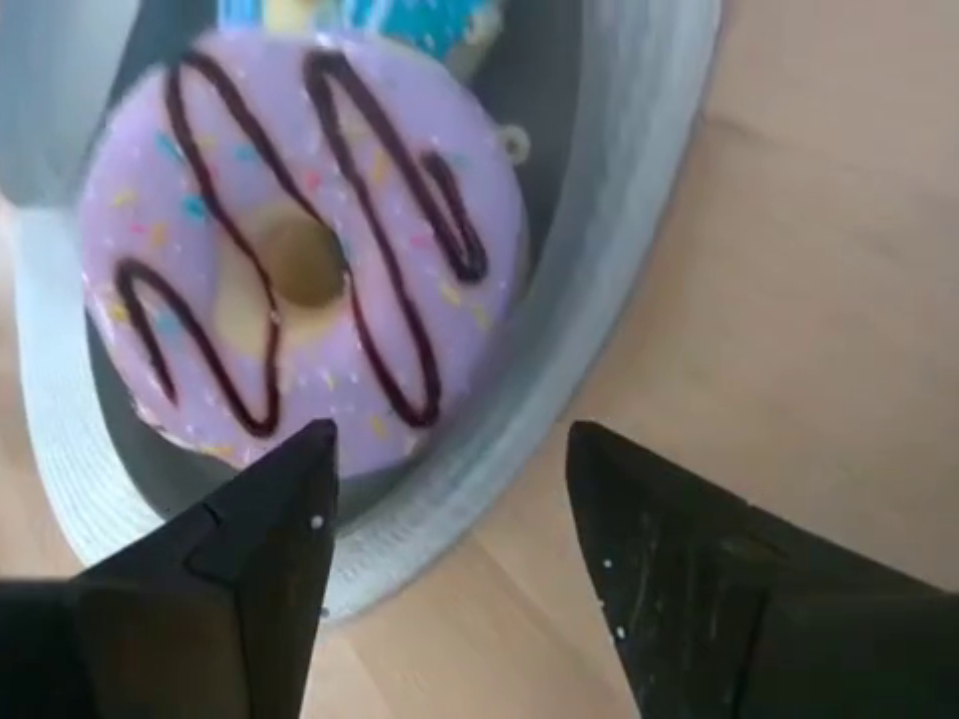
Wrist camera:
Q: What lateral and vertical jog brings the TCP onto the line toward the purple donut @ (302, 218)?
A: left by 2.5 centimetres and up by 3.9 centimetres
Q: How far is the purple donut @ (302, 218) from me, looking through this camera?
A: 10.9 centimetres
